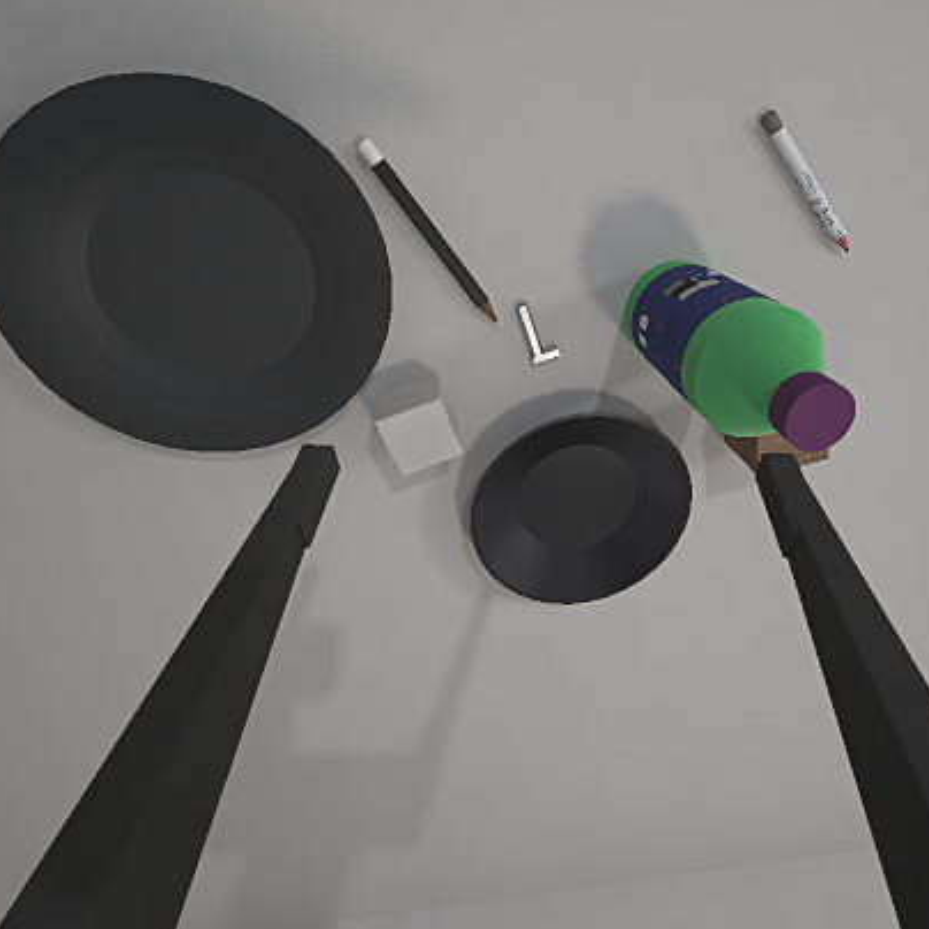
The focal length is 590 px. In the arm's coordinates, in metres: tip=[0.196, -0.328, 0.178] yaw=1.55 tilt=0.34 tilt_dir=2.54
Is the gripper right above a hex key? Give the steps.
Hex key: pixel (532, 336)
Spot straight below the gripper: (480, 276)
Gap right in the image ≈ 0.030 m
Gap up in the image ≈ -0.035 m
Image right, in the arm's axes = (cos(yaw), sin(yaw)) = (cos(1.55), sin(1.55)) = (0.021, 1.000)
Image up, in the arm's axes = (-sin(yaw), cos(yaw)) = (-1.000, 0.021)
Move = gap right × image right + gap up × image up = 0.030 × (0.021, 1.000) + (-0.035) × (-1.000, 0.021) = (0.036, 0.029) m
Goal = tip + move = (0.196, -0.328) + (0.036, 0.029) = (0.232, -0.299) m
Length of the move = √(0.036² + 0.029²) = 0.046 m
Lined up (within 0.02 m)? 0.046 ≥ 0.02, so no
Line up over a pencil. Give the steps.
Pencil: pixel (424, 226)
Spot straight below the gripper: (480, 276)
Gap right in the image ≈ -0.030 m
Gap up in the image ≈ 0.030 m
Image right, in the arm's axes = (cos(yaw), sin(yaw)) = (cos(1.55), sin(1.55)) = (0.021, 1.000)
Image up, in the arm's axes = (-sin(yaw), cos(yaw)) = (-1.000, 0.021)
Move = gap right × image right + gap up × image up = -0.030 × (0.021, 1.000) + 0.030 × (-1.000, 0.021) = (-0.031, -0.029) m
Goal = tip + move = (0.196, -0.328) + (-0.031, -0.029) = (0.165, -0.357) m
Length of the move = √((-0.031)² + (-0.029)²) = 0.042 m
Already lined up (within 0.02 m)? 0.042 ≥ 0.02, so no
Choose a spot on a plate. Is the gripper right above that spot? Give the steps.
Plate: pixel (180, 263)
Spot straight below the gripper: (480, 276)
Gap right in the image ≈ -0.156 m
Gap up in the image ≈ 0.012 m
Image right, in the arm's axes = (cos(yaw), sin(yaw)) = (cos(1.55), sin(1.55)) = (0.021, 1.000)
Image up, in the arm's axes = (-sin(yaw), cos(yaw)) = (-1.000, 0.021)
Move = gap right × image right + gap up × image up = -0.156 × (0.021, 1.000) + 0.012 × (-1.000, 0.021) = (-0.015, -0.156) m
Goal = tip + move = (0.196, -0.328) + (-0.015, -0.156) = (0.181, -0.484) m
Length of the move = √((-0.015)² + (-0.156)²) = 0.157 m
Lined up (within 0.02 m)? 0.157 ≥ 0.02, so no
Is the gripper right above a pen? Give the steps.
Pen: pixel (803, 178)
Spot straight below the gripper: (480, 276)
Gap right in the image ≈ 0.189 m
Gap up in the image ≈ 0.055 m
Image right, in the arm's axes = (cos(yaw), sin(yaw)) = (cos(1.55), sin(1.55)) = (0.021, 1.000)
Image up, in the arm's axes = (-sin(yaw), cos(yaw)) = (-1.000, 0.021)
Move = gap right × image right + gap up × image up = 0.189 × (0.021, 1.000) + 0.055 × (-1.000, 0.021) = (-0.051, 0.190) m
Goal = tip + move = (0.196, -0.328) + (-0.051, 0.190) = (0.145, -0.138) m
Length of the move = √((-0.051)² + 0.190²) = 0.197 m
Lined up (within 0.02 m)? 0.197 ≥ 0.02, so no
